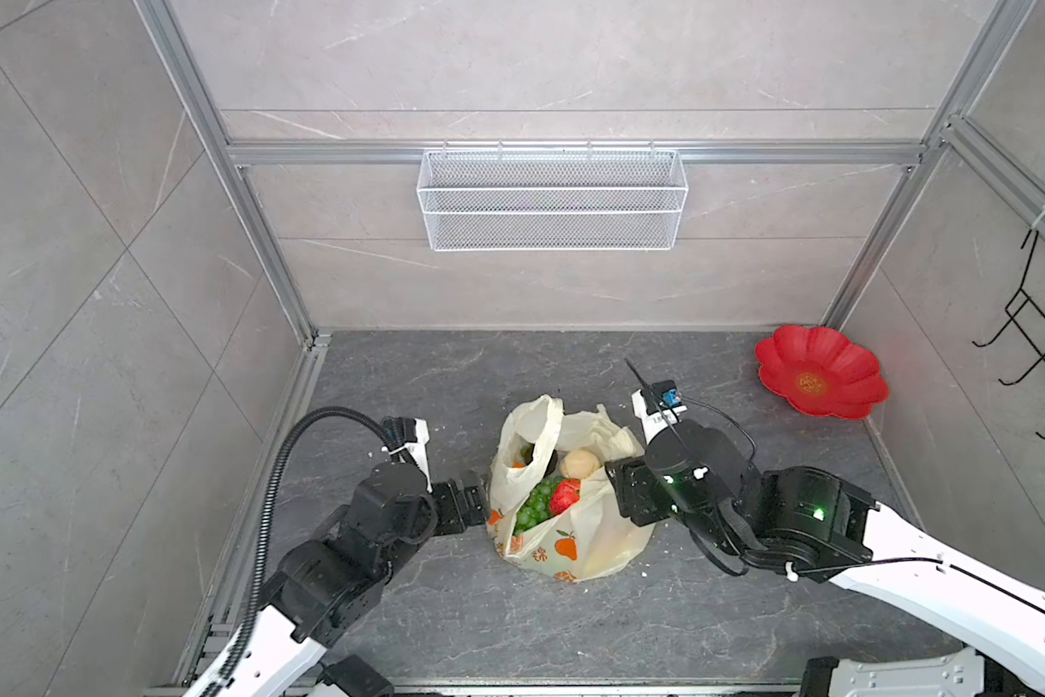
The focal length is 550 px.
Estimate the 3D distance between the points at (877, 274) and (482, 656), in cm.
103.0
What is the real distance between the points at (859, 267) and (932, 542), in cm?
83.8
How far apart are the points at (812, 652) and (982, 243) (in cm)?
68.6
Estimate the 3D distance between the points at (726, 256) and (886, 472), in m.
0.52
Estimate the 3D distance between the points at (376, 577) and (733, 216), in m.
0.89
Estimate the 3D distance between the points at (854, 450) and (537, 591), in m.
0.66
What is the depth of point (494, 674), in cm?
79.7
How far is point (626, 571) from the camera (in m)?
0.89
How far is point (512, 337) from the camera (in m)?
1.22
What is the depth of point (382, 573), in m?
0.52
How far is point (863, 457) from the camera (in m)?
1.03
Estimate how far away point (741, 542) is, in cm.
45.5
